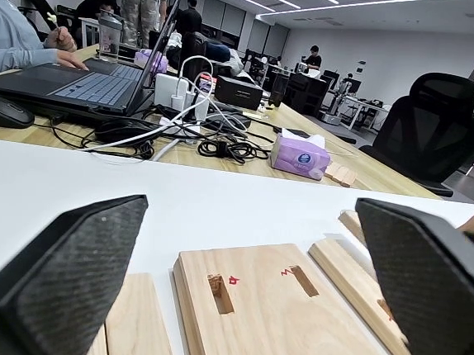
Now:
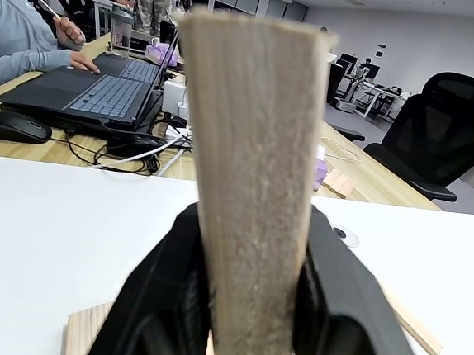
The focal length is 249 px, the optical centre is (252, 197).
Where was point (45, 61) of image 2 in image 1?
[30, 59]
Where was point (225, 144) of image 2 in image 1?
moved
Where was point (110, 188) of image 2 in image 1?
[99, 169]
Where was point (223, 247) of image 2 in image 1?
moved
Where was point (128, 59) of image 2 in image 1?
[117, 65]
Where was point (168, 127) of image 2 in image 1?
[162, 118]
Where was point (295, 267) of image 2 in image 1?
moved
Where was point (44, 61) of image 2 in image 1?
[28, 59]
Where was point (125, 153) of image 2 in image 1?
[116, 138]
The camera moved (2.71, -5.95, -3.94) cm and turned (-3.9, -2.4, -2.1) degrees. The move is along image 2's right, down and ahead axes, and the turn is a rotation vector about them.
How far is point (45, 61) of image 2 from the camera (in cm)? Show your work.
Same point in image 1: (30, 59)
Lens distortion: small
With the camera's turn undone = (30, 59) rotated by (3.9, 2.4, 2.1) degrees = (45, 33)
Shift in y = 33 - 61 = -28 px
Pixels from centre = 33 - 197 = -164 px
Depth = (focal length × move down - pixels from centre × move ahead) / shift = (249 × (-5.95) - (-164) × (-3.94)) / (-28) = (-1481.55 - 646.16) / (-28) = -2127.71 / (-28) = 76.0 cm
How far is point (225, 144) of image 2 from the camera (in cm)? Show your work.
Same point in image 1: it moved, so can't triangulate
Depth ≈ 5.1 cm
